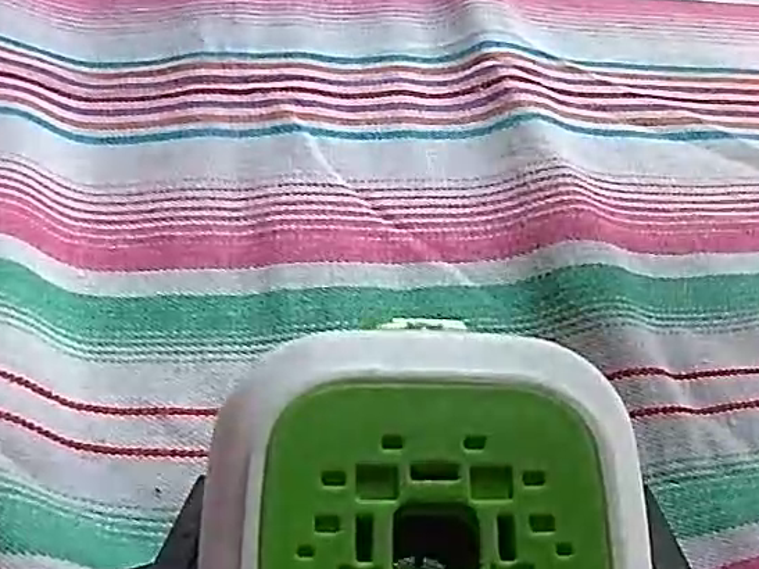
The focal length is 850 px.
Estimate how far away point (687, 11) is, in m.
0.249
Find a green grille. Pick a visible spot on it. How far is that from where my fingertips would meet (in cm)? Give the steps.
Where the fingertips would meet: at (418, 499), depth: about 13.1 cm
Green grille: at (437, 525), depth: about 8.7 cm
Forward = object depth - fingertip depth = 8.7 - 13.1 = -4.4 cm
Right of the fingertips: about 0.2 cm
Down from the fingertips: about -0.9 cm
Distance = sqrt(forward^2 + right^2 + down^2) = sqrt((-4.4)^2 + 0.2^2 + (-0.9)^2) = 4.5 cm
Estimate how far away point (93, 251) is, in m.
0.157
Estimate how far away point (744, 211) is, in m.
0.186
